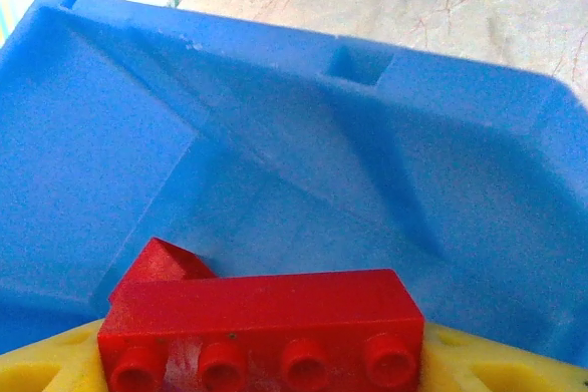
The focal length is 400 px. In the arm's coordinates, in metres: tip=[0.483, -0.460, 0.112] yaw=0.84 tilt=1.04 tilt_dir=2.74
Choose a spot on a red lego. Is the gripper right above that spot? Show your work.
Red lego: at (262, 329)
Where the gripper would land: (264, 344)
Gap right in the picture ≈ 0.010 m
Gap up in the picture ≈ -0.001 m
Picture right, in the arm's axes = (cos(yaw), sin(yaw)) = (cos(0.84), sin(0.84)) = (0.667, 0.745)
Picture up, in the arm's axes = (-sin(yaw), cos(yaw)) = (-0.745, 0.667)
Move = gap right · picture right + gap up · picture up = 0.010 · (0.667, 0.745) + (-0.001) · (-0.745, 0.667) = (0.007, 0.007) m
Goal = tip + move = (0.483, -0.460) + (0.007, 0.007) = (0.490, -0.453) m
Length of the move = √(0.007² + 0.007²) = 0.010 m
Lined up (within 0.02 m)? 0.010 < 0.02, so yes
